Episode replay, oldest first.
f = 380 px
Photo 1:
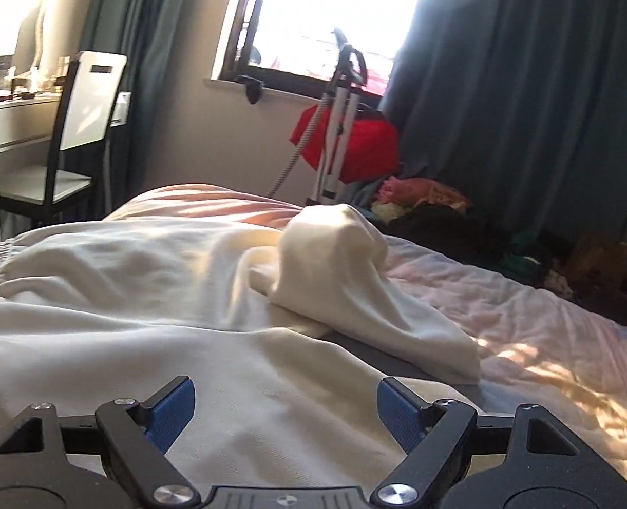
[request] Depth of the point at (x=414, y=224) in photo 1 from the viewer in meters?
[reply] 1.25 m.
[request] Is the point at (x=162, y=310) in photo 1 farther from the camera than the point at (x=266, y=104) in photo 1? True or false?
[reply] False.
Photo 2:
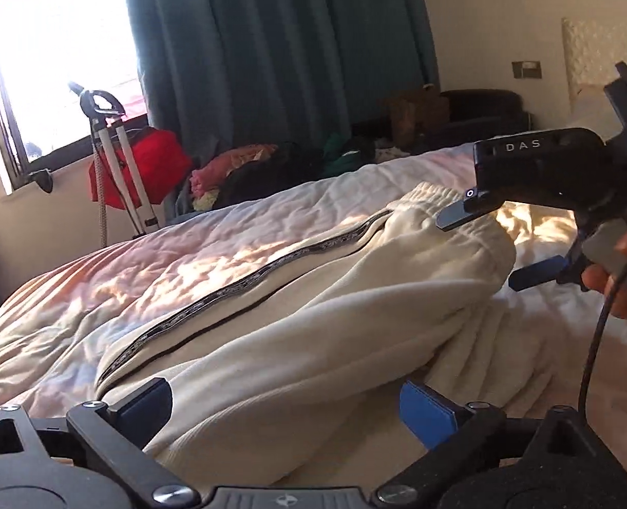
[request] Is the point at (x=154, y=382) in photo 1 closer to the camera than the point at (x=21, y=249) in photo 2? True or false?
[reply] True.
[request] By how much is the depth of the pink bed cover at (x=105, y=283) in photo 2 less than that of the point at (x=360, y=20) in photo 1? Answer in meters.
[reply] 1.05 m.
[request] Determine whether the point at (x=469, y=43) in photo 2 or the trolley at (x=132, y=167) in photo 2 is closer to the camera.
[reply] The trolley at (x=132, y=167) in photo 2.
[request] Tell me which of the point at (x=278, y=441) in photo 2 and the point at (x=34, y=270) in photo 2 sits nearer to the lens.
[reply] The point at (x=278, y=441) in photo 2.
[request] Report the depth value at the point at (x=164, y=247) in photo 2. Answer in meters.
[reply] 0.66 m.
